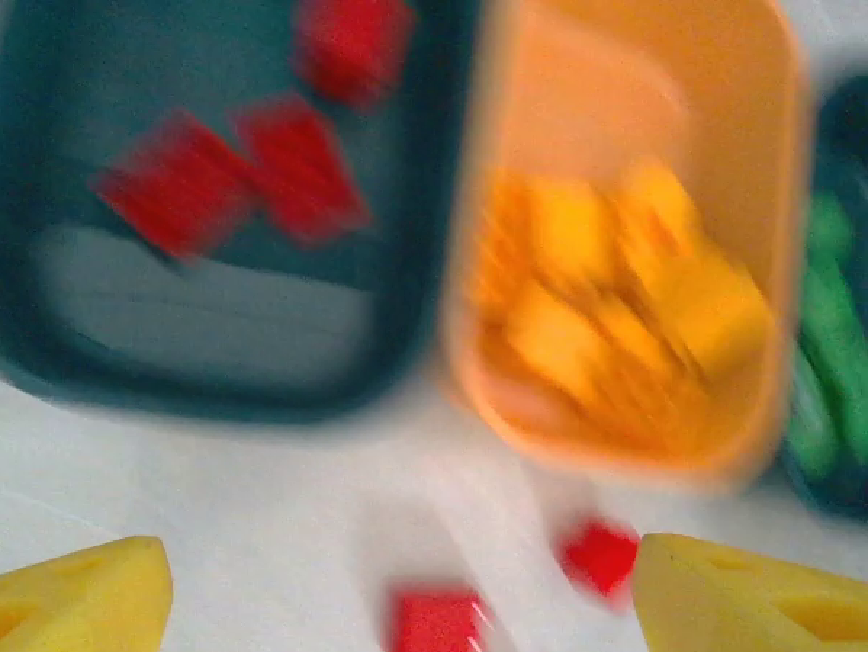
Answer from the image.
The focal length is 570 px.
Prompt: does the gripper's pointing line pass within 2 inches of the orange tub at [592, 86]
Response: no

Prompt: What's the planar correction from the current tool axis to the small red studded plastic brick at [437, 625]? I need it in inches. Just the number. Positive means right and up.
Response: [+0.7, -5.8]

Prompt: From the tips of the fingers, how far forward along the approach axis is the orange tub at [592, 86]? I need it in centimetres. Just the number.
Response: 27.5

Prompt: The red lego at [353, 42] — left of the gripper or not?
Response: yes

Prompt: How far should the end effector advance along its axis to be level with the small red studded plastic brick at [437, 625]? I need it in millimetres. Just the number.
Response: 105

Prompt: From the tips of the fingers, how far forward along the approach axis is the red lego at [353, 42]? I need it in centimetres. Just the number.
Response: 20.2

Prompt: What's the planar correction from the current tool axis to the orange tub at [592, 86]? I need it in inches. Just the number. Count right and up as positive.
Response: [+4.3, +2.6]

